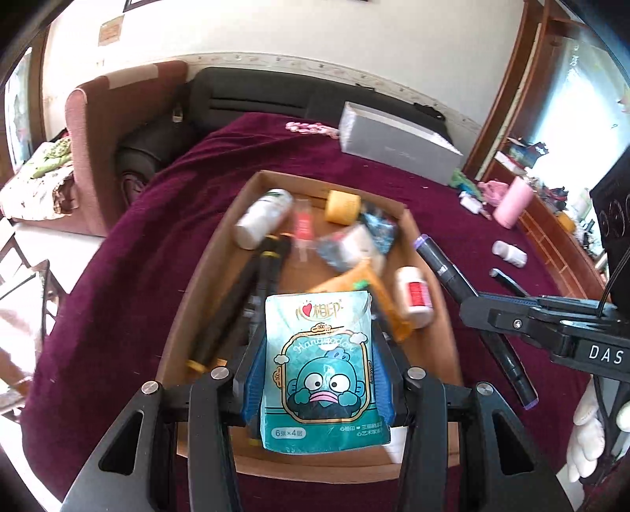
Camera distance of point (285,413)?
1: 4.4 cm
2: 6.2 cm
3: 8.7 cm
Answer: 3
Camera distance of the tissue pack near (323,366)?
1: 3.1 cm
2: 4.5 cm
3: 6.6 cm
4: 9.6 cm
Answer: 4
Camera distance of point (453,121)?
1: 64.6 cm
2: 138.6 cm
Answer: 2
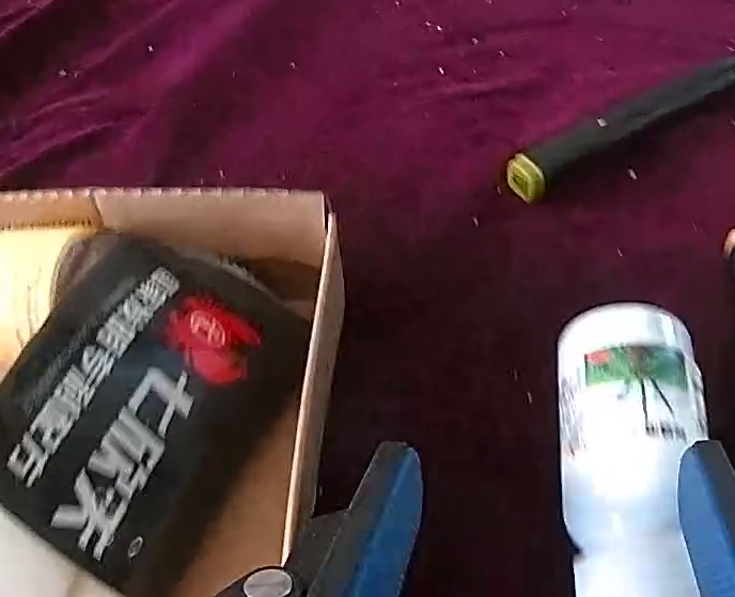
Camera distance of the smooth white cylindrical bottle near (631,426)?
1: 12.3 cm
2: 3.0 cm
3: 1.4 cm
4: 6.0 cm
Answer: 1
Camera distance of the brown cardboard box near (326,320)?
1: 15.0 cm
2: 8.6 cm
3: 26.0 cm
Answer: 1
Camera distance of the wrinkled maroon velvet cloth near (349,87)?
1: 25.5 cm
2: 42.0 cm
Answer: 1
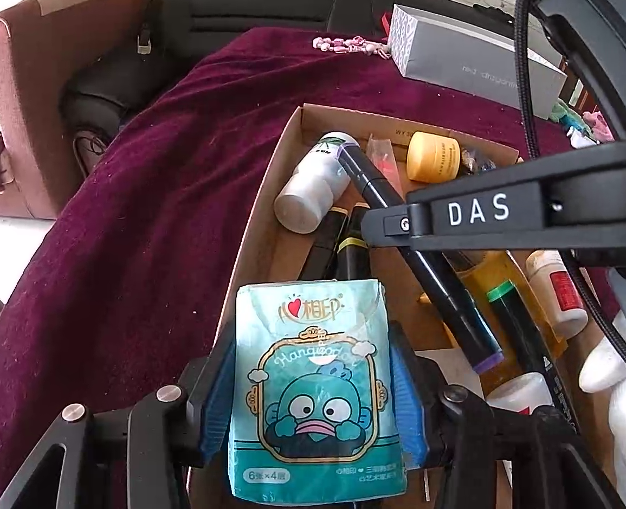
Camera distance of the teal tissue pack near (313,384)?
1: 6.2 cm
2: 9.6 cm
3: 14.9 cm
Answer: 2
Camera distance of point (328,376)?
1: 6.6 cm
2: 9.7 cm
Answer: 2
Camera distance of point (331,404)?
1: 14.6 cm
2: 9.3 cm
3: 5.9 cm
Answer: 2
